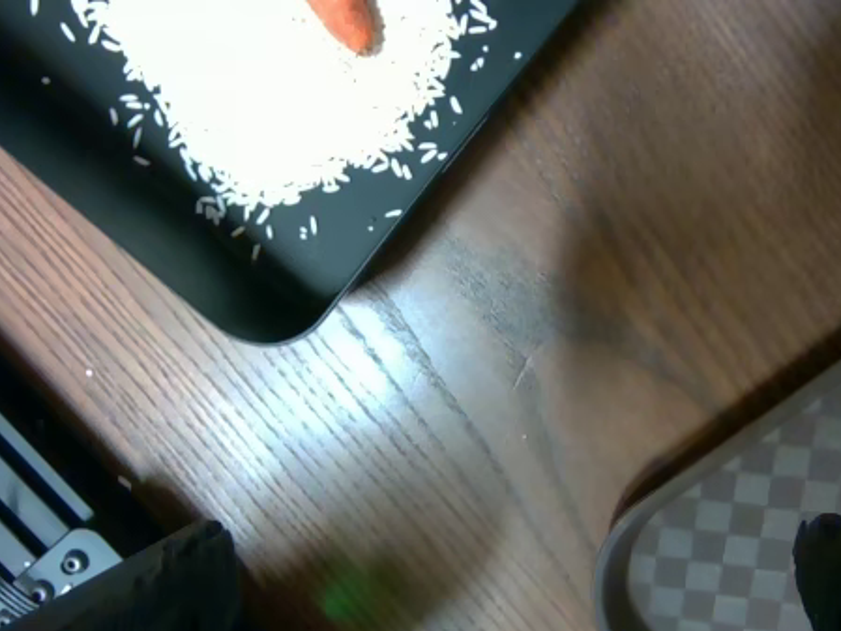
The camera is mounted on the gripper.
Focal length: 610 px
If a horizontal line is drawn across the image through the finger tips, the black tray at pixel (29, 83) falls above it.
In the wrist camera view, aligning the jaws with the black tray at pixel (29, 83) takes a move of 17 centimeters to the left and 6 centimeters up.
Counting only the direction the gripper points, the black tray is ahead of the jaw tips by 17 centimeters.
